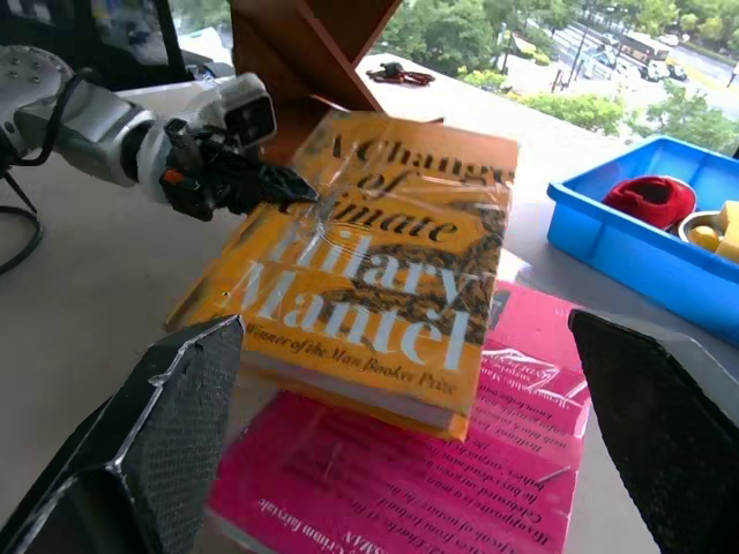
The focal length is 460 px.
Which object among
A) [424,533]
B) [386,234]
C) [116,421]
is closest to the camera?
[116,421]

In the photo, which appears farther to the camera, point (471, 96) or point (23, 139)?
point (471, 96)

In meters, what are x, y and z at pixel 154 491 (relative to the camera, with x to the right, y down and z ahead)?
(-0.028, 0.029, 0.062)

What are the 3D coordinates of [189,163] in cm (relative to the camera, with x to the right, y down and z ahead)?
(-10.6, -7.0, 27.8)

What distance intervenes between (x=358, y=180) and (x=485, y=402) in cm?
14.5

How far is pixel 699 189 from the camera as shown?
0.515m

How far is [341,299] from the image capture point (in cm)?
20.9

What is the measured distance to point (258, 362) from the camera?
0.193 metres

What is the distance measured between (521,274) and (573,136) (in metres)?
0.418

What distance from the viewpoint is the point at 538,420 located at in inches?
8.45

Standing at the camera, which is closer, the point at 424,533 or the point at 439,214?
the point at 424,533

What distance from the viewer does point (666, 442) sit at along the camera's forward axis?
0.068m

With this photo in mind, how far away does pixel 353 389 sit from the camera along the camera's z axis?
0.595 ft

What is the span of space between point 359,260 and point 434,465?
0.100 metres

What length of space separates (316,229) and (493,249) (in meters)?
0.093

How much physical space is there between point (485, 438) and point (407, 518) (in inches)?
2.07

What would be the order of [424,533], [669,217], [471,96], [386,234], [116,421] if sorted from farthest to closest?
1. [471,96]
2. [669,217]
3. [386,234]
4. [424,533]
5. [116,421]

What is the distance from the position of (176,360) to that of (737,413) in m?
0.081

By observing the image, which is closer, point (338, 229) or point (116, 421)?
point (116, 421)

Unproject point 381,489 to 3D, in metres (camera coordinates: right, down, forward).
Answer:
(0.008, 0.088, 0.187)

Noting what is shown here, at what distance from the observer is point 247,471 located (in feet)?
0.633

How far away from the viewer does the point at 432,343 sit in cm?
19.2

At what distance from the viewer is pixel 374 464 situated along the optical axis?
19.5 cm
